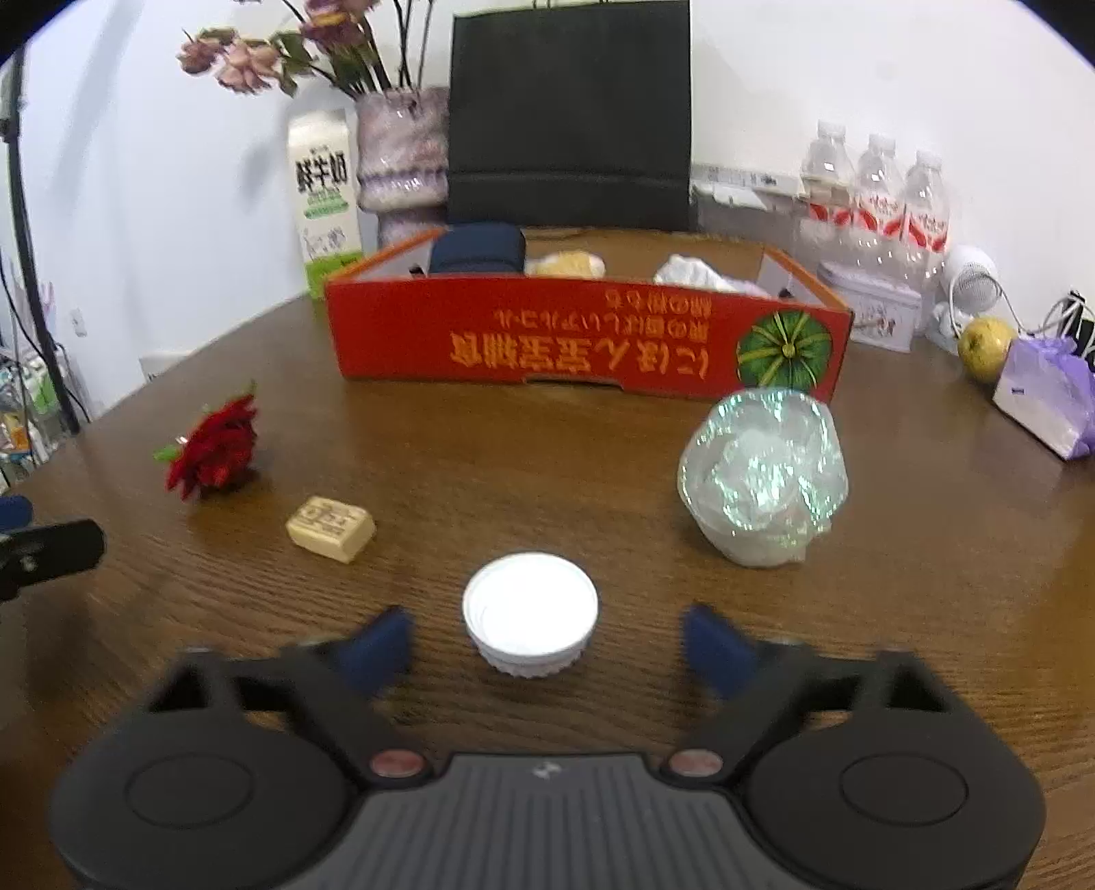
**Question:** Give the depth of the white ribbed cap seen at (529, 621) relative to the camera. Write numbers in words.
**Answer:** One hundred forty-nine millimetres.

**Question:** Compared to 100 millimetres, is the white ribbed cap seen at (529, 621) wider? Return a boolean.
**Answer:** False

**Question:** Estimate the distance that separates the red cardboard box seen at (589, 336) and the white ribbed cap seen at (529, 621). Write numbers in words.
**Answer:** One hundred eighty-eight millimetres.

